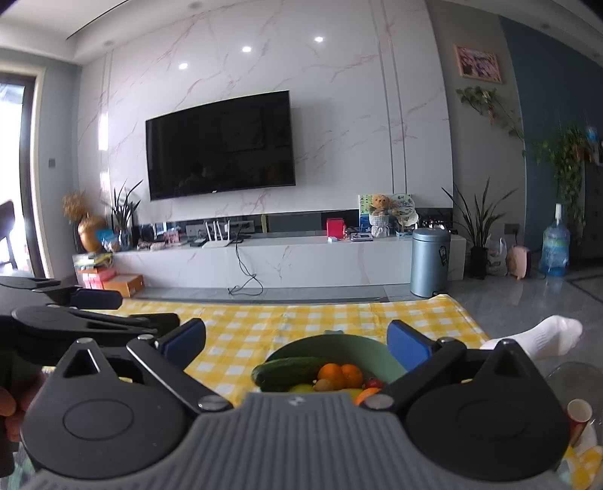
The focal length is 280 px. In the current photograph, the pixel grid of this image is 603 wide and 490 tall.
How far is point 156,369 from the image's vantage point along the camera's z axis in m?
0.07

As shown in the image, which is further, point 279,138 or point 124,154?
point 124,154

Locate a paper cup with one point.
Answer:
(579,415)

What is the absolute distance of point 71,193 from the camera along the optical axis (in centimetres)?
219.4

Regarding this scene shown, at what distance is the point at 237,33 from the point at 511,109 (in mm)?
2358

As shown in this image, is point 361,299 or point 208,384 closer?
point 208,384

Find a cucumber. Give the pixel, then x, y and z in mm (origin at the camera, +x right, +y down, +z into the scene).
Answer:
(290, 371), at (-8, 149, 337)

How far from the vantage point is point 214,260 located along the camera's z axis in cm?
197.0

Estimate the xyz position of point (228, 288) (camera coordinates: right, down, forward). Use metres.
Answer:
(-0.502, 0.246, 2.002)

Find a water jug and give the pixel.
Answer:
[554,251]

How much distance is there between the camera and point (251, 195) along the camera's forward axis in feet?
6.84

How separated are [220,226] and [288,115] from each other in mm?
974

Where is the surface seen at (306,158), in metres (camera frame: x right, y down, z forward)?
(0.069, -0.692, 1.958)

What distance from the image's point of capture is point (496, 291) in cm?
153.7

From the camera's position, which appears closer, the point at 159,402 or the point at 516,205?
the point at 159,402

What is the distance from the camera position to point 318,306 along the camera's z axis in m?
0.71

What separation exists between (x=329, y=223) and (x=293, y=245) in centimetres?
32.5

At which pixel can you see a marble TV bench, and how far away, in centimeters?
(286, 260), 190.8 centimeters

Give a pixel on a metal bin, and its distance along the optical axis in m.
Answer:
[430, 262], 1.536 m

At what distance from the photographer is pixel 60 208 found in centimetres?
216.2

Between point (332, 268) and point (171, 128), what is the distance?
164.3cm

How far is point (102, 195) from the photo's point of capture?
225.1cm
